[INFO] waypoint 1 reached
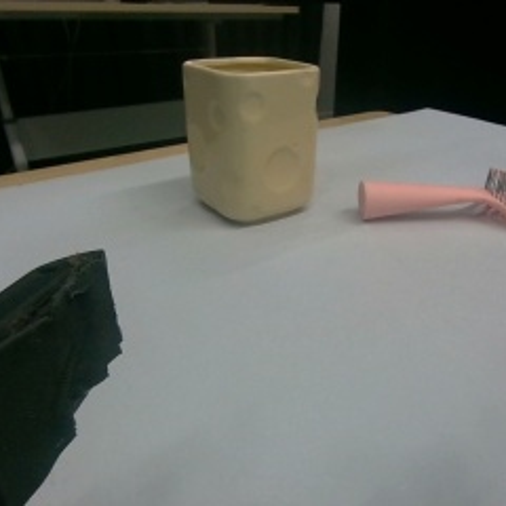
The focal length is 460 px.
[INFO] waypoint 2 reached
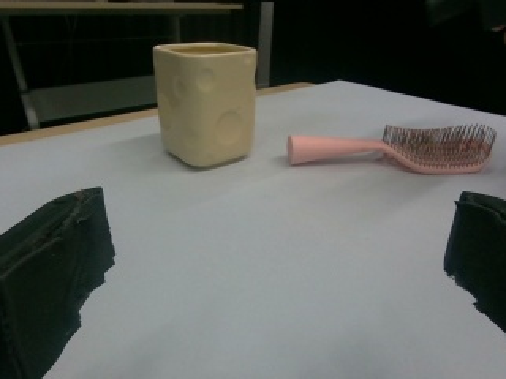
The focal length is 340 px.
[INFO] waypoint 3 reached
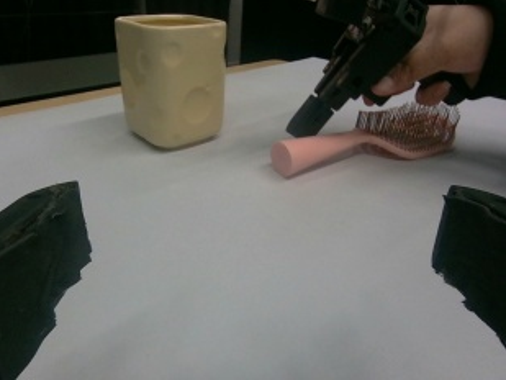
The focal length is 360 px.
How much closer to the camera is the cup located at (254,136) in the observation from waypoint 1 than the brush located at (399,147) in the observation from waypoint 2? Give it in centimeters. 5.0 cm
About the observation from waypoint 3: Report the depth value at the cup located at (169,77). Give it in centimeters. approximately 29.7 cm
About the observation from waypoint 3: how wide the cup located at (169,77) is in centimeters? approximately 9.5 cm
